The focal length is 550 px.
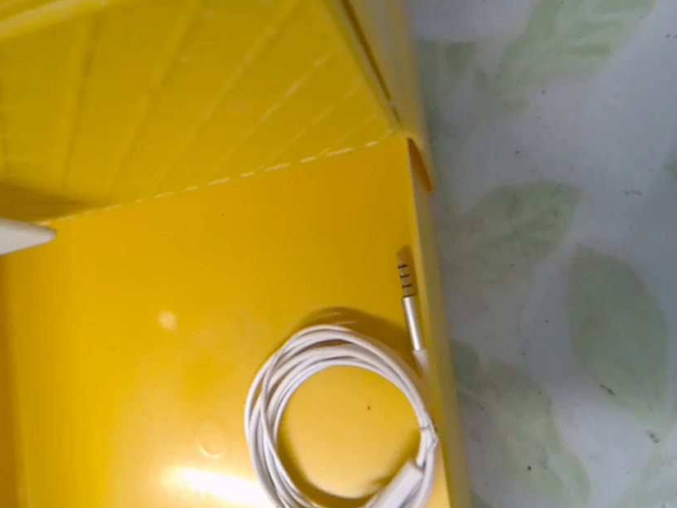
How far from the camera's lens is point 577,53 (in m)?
0.186

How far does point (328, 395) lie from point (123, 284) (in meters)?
0.092

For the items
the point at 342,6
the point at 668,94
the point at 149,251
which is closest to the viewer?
the point at 342,6

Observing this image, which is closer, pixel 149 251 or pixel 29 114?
pixel 29 114

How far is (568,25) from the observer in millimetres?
187

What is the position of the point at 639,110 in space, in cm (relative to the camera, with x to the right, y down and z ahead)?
(9.2, -4.2, 18.1)

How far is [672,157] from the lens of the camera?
0.178 meters

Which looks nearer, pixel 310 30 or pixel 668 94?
pixel 310 30

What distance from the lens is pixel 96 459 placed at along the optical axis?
8.50 inches

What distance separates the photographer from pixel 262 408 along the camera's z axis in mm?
193

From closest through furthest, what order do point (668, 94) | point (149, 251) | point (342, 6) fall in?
point (342, 6) → point (668, 94) → point (149, 251)

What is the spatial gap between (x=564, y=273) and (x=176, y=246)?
0.450ft

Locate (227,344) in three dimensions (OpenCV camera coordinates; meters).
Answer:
(-0.042, 0.031, 0.204)

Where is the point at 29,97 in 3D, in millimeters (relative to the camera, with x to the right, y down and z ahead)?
(-39, -19, 66)

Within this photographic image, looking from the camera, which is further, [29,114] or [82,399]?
[82,399]

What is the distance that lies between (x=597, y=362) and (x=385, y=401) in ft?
0.216

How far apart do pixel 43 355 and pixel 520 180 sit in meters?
0.196

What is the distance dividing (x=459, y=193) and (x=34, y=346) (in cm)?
18.1

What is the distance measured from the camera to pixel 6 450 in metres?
0.216

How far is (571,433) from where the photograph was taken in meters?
0.180

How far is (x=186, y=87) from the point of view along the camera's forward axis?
0.073m

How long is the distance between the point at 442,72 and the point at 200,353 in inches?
5.11

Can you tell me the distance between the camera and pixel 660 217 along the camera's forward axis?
0.178 m
